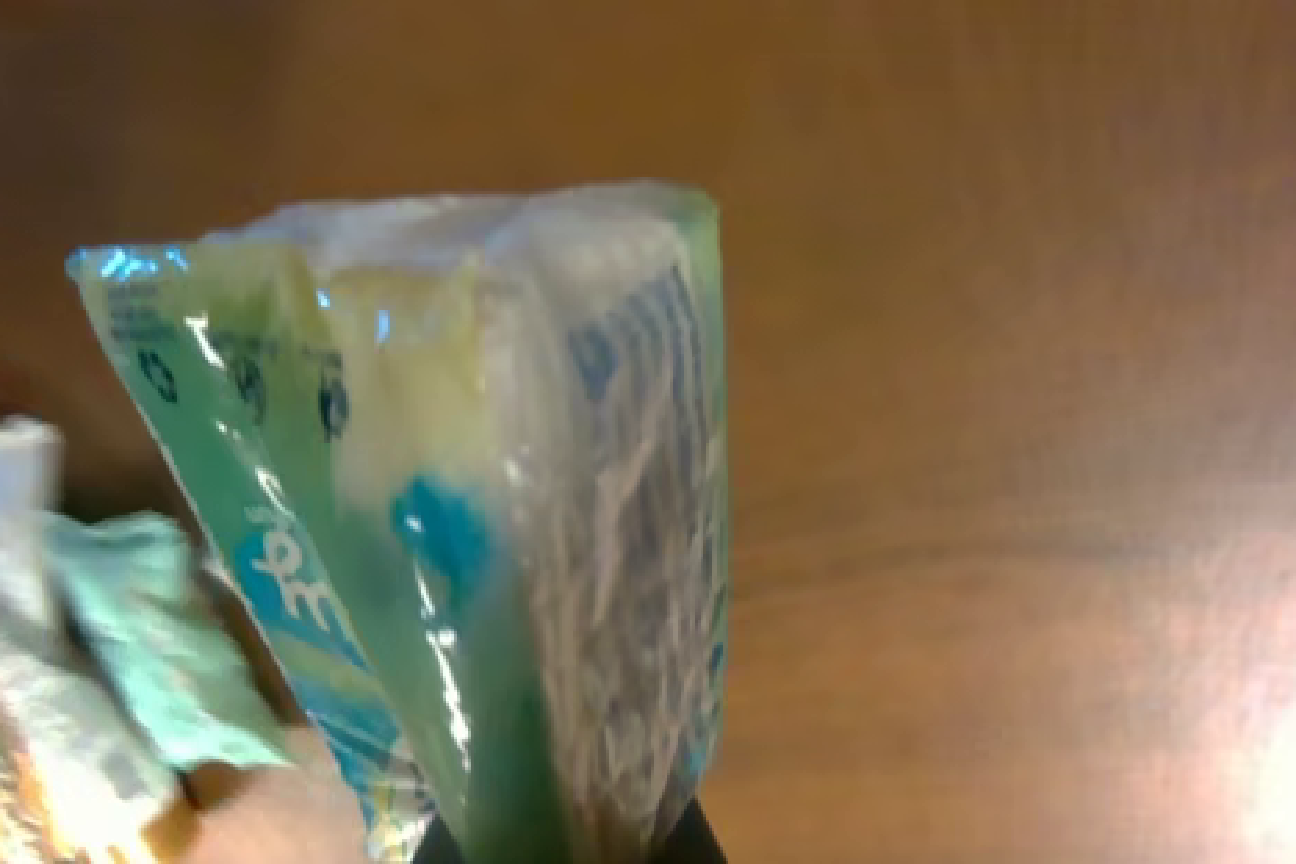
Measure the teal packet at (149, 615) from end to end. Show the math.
Actual span ≈ 10.5 cm
Opposite edges: (103, 524), (221, 759)
Apparent span = √((221 - 103)² + (759 - 524)²) = 263 px
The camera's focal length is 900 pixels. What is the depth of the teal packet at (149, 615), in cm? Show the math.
Depth = focal length · actual span / apparent span = 900 · 10.5 / 263 = 35.9 cm
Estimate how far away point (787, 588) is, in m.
0.296
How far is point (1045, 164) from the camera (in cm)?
23.5
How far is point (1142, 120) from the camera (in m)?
0.226
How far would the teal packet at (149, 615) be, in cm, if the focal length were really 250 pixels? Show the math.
Depth = focal length · actual span / apparent span = 250 · 10.5 / 263 = 10.0 cm
